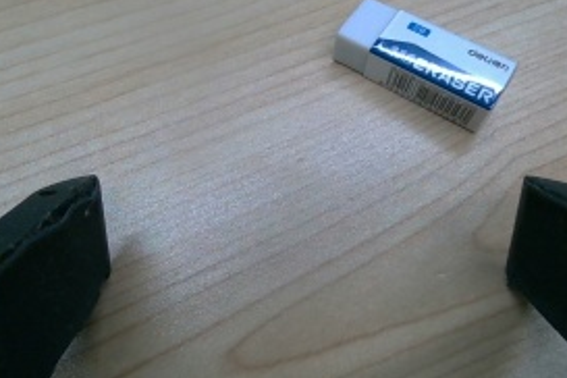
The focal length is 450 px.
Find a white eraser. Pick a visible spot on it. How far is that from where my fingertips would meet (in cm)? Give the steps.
Where the fingertips would meet: at (302, 200), depth: about 11.4 cm
White eraser: at (430, 65), depth: about 11.1 cm
Ahead = object depth - fingertip depth = 11.1 - 11.4 = -0.3 cm
Right of the fingertips: about 3.2 cm
Down from the fingertips: about -3.4 cm
Straight-line distance = sqrt(ahead^2 + right^2 + down^2) = sqrt((-0.3)^2 + 3.2^2 + (-3.4)^2) = 4.7 cm
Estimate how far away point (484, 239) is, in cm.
10.3
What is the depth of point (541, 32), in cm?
13.1
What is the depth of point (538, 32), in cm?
13.2
